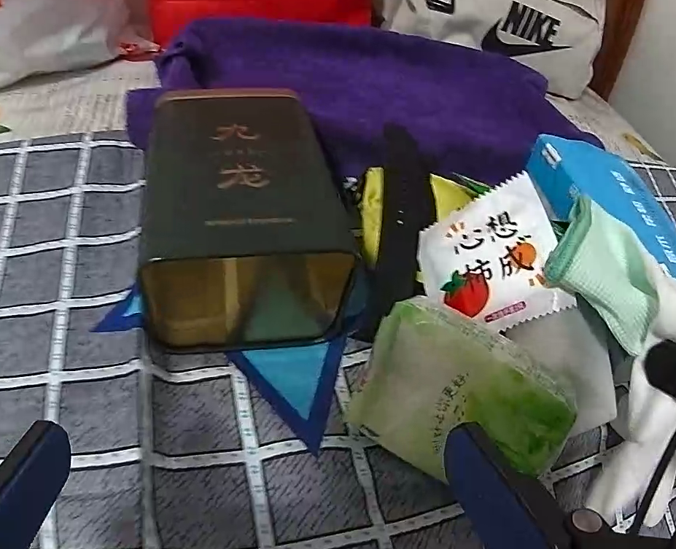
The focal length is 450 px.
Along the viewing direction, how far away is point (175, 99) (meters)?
It's 0.204 m away.
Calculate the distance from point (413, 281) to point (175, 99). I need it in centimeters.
Approximately 14.7 cm.
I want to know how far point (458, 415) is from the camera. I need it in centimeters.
It's roughly 14.4 cm from the lens.
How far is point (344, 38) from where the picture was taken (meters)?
0.402 m or so.
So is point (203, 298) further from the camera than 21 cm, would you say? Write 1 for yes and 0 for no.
0
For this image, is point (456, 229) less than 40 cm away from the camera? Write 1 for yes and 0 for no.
1
